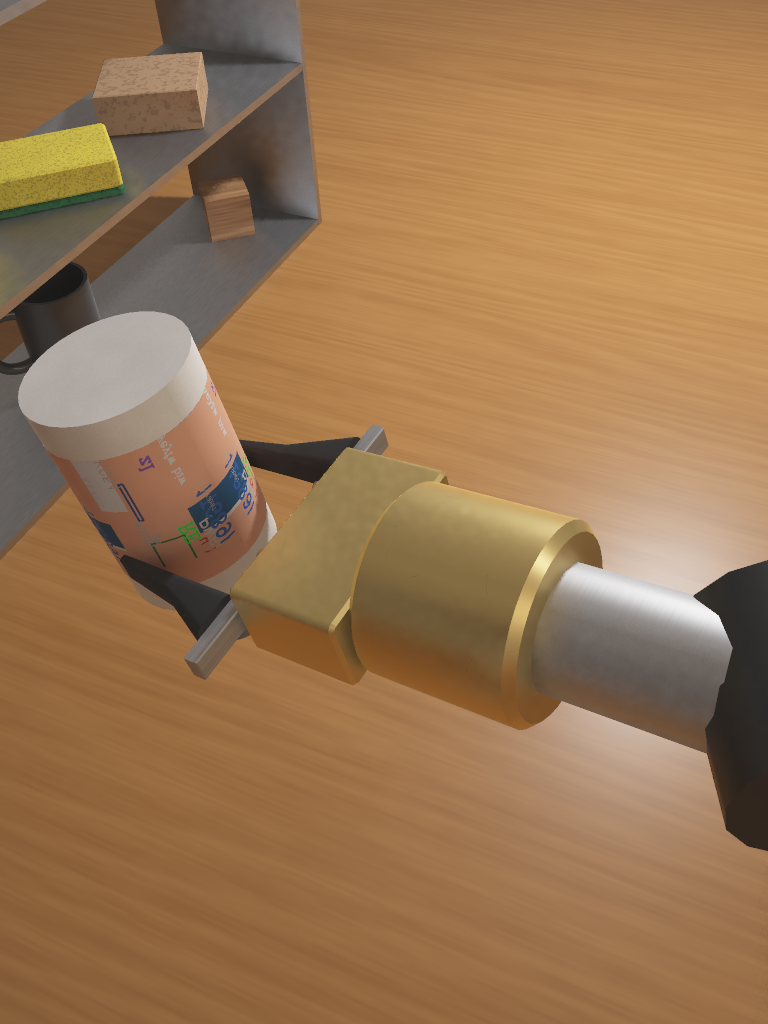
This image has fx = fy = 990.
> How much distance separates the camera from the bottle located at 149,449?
about 32.7 cm
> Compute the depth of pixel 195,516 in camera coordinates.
about 35.2 cm
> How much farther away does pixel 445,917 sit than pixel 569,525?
about 23.6 cm
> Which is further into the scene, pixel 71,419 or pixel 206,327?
pixel 206,327
